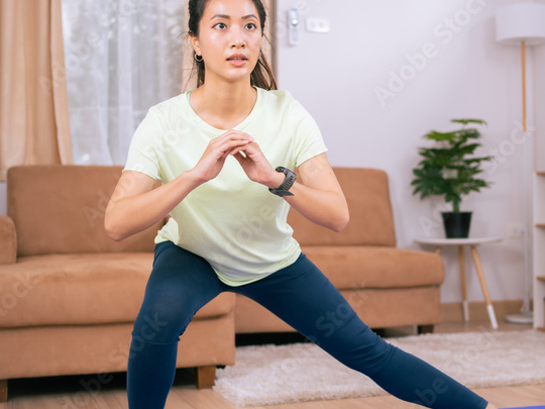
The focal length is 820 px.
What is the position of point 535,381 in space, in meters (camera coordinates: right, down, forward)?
(0.95, 0.64, 2.86)

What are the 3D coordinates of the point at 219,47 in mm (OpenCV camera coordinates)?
(-116, -348, 1843)

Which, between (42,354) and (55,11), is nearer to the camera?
(42,354)

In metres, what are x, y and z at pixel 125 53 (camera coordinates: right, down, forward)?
(-0.78, -0.81, 4.51)

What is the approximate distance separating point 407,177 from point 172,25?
157 cm

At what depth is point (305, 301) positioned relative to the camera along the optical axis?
1903mm

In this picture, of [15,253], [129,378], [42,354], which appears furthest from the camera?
[15,253]

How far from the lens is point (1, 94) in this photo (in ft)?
14.0

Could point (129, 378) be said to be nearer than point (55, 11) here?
Yes

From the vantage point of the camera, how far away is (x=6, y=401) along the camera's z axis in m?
2.86

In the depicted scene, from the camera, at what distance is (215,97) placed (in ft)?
6.16

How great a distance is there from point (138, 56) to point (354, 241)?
1.54m

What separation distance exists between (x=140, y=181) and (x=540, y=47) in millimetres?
3745

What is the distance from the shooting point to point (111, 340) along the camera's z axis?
9.50 feet

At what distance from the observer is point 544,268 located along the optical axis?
4.29 m

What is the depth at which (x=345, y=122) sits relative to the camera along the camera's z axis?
4656 mm

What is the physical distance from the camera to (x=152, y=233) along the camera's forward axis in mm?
3959

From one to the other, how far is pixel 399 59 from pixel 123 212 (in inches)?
131

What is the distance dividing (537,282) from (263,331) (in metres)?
1.56

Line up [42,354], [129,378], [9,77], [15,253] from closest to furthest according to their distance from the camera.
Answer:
[129,378] → [42,354] → [15,253] → [9,77]

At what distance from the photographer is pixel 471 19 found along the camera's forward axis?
487 centimetres

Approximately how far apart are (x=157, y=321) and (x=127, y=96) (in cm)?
290

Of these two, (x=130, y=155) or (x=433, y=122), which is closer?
(x=130, y=155)
